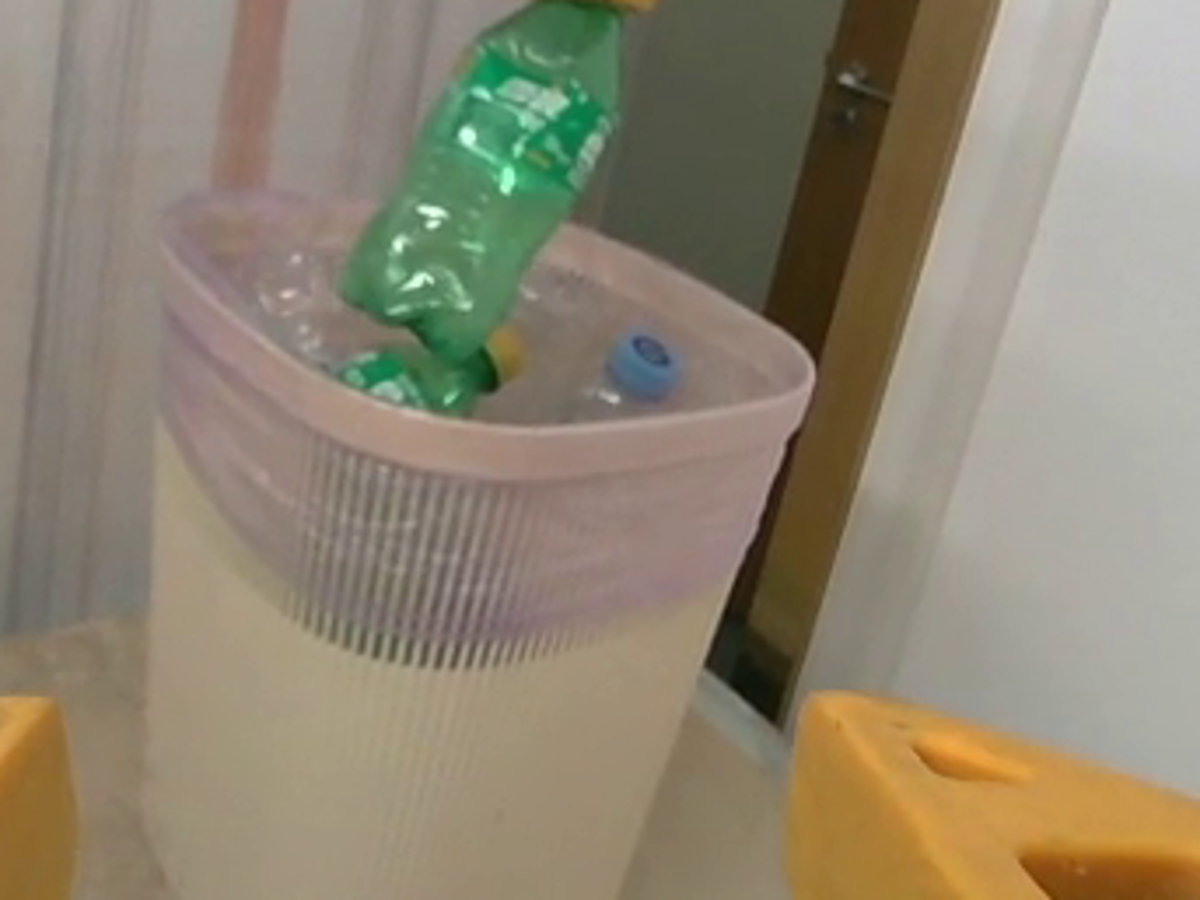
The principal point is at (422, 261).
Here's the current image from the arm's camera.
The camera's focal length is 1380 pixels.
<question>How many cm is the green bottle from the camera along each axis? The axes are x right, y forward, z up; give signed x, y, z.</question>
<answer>(2.2, 48.0, 2.6)</answer>
